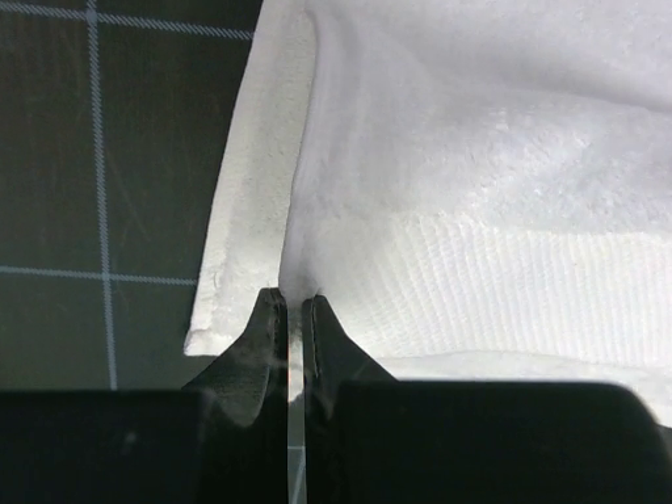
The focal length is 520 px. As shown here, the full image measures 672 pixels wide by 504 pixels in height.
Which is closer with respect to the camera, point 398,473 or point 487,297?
point 398,473

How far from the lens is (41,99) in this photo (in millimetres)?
184

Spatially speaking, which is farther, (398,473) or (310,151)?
(310,151)

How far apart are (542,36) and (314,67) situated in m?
0.08

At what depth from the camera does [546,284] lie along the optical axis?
233 millimetres

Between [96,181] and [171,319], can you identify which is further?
[171,319]

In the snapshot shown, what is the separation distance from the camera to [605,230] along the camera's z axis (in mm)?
218

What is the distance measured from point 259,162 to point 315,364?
12.8cm

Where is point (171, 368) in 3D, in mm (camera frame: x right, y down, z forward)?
(-83, 58, 255)

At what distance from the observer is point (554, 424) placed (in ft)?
0.11

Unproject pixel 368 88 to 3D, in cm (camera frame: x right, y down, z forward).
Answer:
(1.1, -5.8, 18.3)

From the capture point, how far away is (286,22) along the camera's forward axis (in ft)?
0.59

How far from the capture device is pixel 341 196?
0.19 m

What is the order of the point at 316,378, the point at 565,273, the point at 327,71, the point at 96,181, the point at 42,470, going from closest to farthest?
1. the point at 42,470
2. the point at 316,378
3. the point at 327,71
4. the point at 96,181
5. the point at 565,273

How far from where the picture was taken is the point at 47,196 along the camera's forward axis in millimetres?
203

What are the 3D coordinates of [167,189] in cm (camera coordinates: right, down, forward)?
(-6.9, -2.5, 20.7)

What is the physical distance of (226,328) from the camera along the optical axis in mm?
243

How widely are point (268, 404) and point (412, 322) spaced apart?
164 millimetres

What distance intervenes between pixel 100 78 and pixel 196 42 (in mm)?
38

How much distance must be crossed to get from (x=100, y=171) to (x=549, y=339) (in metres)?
0.22

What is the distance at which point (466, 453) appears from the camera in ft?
0.11

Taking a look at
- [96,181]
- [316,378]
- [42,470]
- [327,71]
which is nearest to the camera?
[42,470]

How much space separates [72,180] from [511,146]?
170 mm
